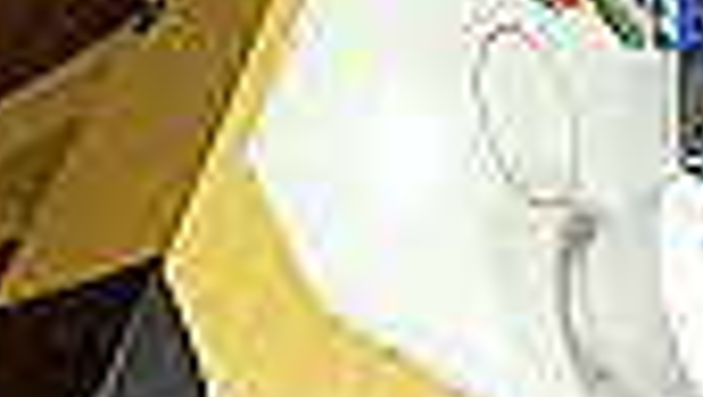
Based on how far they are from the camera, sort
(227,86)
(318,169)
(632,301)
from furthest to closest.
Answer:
(632,301), (318,169), (227,86)

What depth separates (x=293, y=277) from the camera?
301 mm

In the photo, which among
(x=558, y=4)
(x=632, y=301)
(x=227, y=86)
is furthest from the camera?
(x=558, y=4)

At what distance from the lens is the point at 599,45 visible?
23.29 inches

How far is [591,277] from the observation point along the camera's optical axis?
436 millimetres

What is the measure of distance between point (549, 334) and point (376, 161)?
0.164 m

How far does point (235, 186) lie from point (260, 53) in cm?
5.4

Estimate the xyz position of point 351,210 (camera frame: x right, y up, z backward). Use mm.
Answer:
(1, -6, -344)

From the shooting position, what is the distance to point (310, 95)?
0.341 meters

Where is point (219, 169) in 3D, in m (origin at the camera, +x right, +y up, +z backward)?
(-0.047, 0.011, -0.278)

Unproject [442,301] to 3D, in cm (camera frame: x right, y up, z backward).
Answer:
(4.6, -5.2, -37.7)

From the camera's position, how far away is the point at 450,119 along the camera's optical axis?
416 millimetres

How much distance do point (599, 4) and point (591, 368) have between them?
30.4cm

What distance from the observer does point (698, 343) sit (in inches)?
18.95

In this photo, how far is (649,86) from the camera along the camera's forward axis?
65.0 centimetres

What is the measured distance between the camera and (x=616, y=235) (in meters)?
0.429

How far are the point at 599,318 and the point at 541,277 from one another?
0.138 feet

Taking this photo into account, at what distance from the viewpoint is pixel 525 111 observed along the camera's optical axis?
0.479 m

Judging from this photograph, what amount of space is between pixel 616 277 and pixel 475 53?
6.17 inches

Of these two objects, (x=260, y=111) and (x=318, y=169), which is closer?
(x=260, y=111)

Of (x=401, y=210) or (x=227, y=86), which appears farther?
(x=401, y=210)

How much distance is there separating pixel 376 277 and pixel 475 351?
3.12 inches
